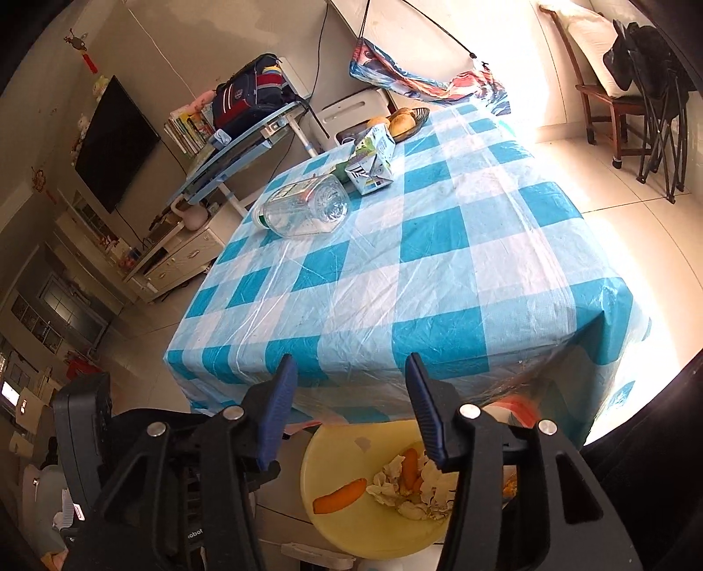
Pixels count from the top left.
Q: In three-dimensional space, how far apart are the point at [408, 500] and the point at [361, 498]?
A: approx. 3.7 in
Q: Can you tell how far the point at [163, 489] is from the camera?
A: approx. 1.7 in
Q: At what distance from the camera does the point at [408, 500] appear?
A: approx. 14.9 in
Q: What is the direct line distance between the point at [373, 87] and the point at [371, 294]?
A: approx. 46.0 in
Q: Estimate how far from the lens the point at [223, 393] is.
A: approx. 12.6 in
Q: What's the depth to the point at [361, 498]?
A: approx. 14.2 in
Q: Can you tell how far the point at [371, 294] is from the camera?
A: approx. 7.7 in
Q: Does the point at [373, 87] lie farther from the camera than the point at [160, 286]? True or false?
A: false
